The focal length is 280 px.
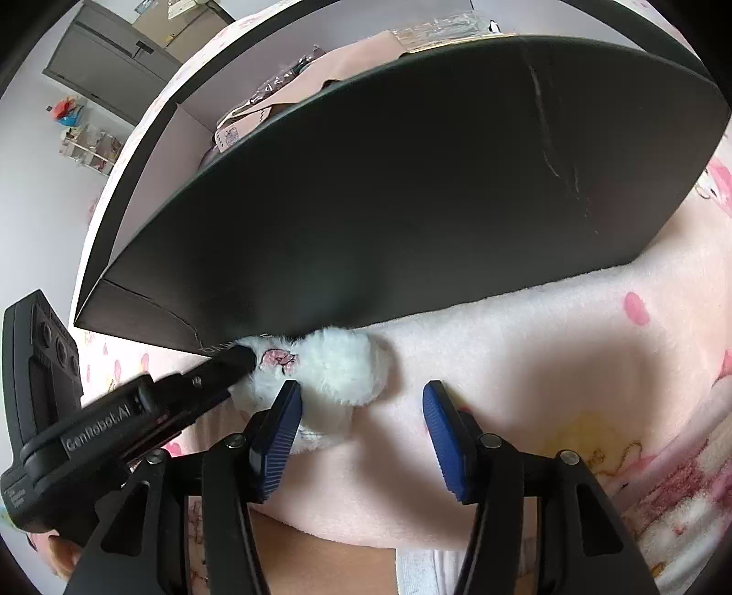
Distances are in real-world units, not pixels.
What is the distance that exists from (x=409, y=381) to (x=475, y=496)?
56 mm

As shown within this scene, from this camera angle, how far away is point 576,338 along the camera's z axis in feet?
0.277

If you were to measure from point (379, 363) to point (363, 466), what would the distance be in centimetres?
4.8

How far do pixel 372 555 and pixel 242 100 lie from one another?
0.356 m

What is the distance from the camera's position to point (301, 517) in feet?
0.402

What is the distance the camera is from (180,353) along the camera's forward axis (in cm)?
18.8

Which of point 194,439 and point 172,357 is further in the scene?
point 172,357

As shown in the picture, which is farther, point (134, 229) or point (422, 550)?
point (134, 229)

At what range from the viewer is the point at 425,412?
10.3 cm

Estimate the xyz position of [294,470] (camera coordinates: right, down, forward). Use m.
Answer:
(-0.035, 0.082, 0.127)

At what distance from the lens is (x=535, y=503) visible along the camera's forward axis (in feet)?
0.260

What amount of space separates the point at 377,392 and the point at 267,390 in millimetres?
54

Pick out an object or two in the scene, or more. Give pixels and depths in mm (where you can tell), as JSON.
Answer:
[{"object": "pink blanket", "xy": [526, 348], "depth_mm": 93}, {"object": "white plush toy", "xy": [329, 375]}, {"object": "dark box", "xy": [389, 183]}]

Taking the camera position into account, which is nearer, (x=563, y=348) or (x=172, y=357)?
(x=563, y=348)

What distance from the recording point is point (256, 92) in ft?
0.599

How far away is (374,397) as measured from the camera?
114 mm

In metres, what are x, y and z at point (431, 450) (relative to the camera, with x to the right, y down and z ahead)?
(0.028, 0.055, 0.101)

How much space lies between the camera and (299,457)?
127mm
